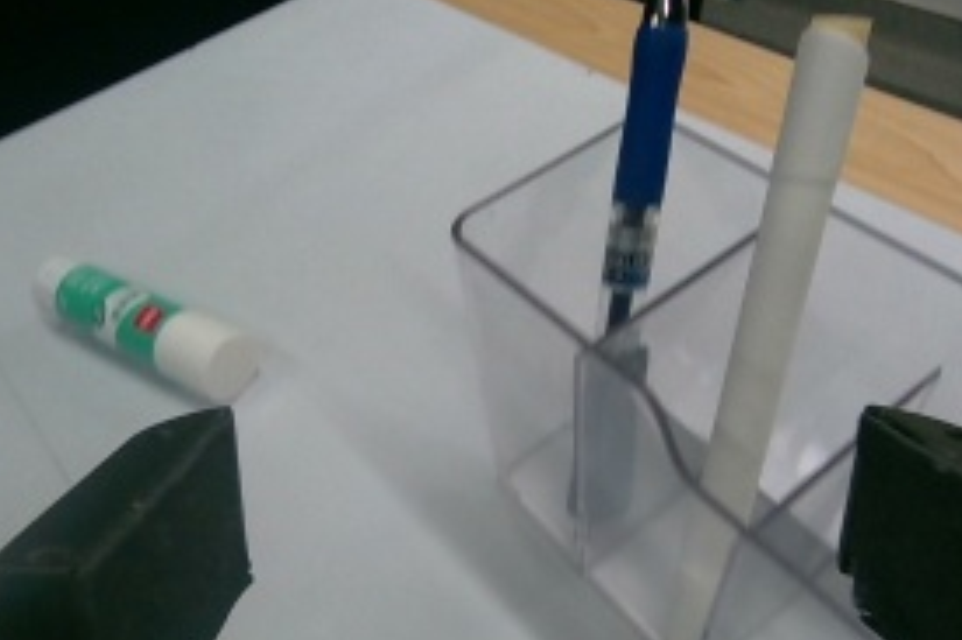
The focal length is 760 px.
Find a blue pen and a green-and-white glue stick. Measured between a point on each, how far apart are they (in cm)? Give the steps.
Blue pen: at (659, 57), depth ≈ 16.2 cm
Green-and-white glue stick: at (169, 337), depth ≈ 26.2 cm
Offset across the image ≈ 15.4 cm
Depth offset = 26.2 - 16.2 = 10.0 cm
Distance = √(offset across the image² + depth offset²) = √(15.4² + 10.0²) = 18.4 cm
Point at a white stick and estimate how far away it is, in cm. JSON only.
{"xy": [827, 78], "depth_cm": 13.3}
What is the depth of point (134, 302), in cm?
27.3
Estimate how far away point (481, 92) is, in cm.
37.8
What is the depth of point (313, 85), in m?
0.400
